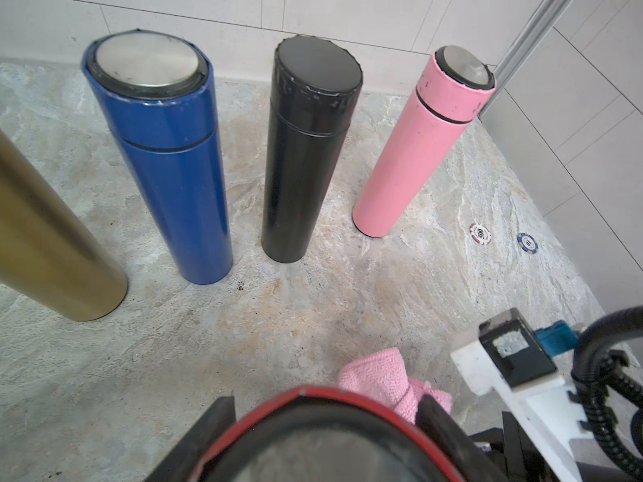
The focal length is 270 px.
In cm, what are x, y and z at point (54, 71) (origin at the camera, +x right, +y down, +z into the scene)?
(-40.3, -24.1, 42.2)

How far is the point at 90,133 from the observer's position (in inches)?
15.11

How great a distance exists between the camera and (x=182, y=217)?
21.3cm

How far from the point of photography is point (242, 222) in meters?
0.37

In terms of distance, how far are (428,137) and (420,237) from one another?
0.19 m

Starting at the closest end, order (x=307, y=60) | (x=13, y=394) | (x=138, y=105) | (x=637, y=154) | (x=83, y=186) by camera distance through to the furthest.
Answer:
(x=138, y=105) < (x=307, y=60) < (x=13, y=394) < (x=83, y=186) < (x=637, y=154)

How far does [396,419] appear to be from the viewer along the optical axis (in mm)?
67

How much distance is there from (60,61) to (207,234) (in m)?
0.46

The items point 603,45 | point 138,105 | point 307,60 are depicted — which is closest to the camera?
point 138,105

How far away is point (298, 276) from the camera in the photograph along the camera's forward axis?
34.9cm

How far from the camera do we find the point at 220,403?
0.261 ft

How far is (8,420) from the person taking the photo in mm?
226

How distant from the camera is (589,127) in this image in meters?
0.50

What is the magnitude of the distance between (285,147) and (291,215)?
0.247ft

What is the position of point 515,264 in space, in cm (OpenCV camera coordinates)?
(32.9, 3.8, 45.0)

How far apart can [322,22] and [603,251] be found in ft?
2.12

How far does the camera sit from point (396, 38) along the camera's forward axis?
54.5 cm

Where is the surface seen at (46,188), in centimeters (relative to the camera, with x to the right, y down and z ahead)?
(-18.5, -3.3, 18.5)

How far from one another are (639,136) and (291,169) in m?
0.60

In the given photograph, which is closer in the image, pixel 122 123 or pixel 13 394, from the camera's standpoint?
pixel 122 123

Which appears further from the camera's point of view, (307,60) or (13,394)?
(13,394)

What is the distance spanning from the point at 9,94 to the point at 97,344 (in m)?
0.38

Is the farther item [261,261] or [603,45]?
[603,45]
